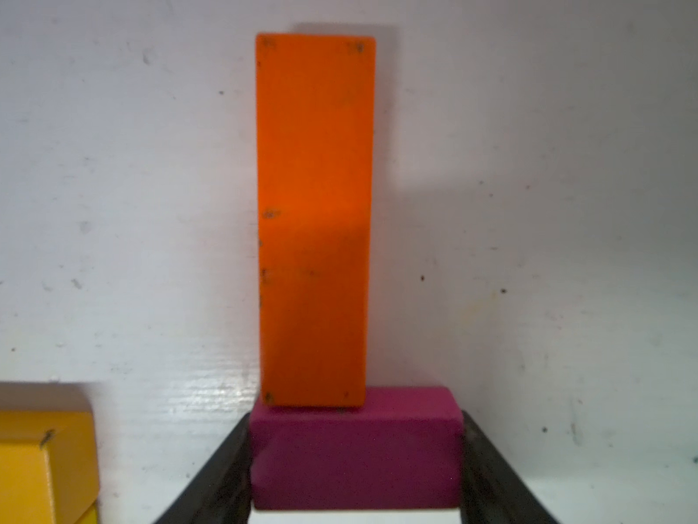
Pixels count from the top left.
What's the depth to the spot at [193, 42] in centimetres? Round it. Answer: From where the picture was taken, the spot at [193, 42] is about 8 cm away.
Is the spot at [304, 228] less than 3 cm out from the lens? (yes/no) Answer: No.
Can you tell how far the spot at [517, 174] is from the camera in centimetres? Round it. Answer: The distance between the lens and the spot at [517, 174] is 9 cm.
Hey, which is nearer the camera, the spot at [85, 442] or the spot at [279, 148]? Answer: Comparing the spot at [85, 442] and the spot at [279, 148], the smaller distance from the camera belongs to the spot at [279, 148].
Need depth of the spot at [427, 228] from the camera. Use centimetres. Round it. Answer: By my estimate, the spot at [427, 228] is 9 cm from the camera.
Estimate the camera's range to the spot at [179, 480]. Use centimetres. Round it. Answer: The z-distance from the camera to the spot at [179, 480] is 10 cm.
